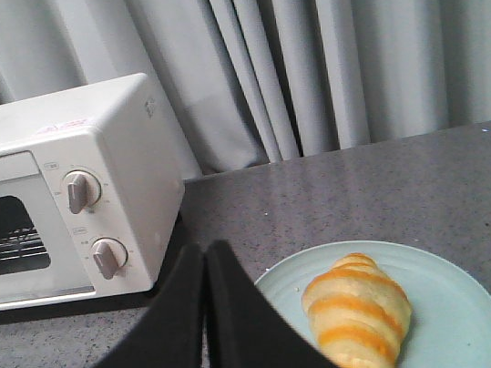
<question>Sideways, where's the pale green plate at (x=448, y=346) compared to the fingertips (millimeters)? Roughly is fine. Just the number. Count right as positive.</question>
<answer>+183</answer>
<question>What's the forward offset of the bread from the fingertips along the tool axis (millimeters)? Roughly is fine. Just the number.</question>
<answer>177</answer>
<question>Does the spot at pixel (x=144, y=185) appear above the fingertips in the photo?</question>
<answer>yes</answer>
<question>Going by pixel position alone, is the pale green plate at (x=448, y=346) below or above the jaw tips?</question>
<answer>below</answer>
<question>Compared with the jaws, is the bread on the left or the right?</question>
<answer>right</answer>
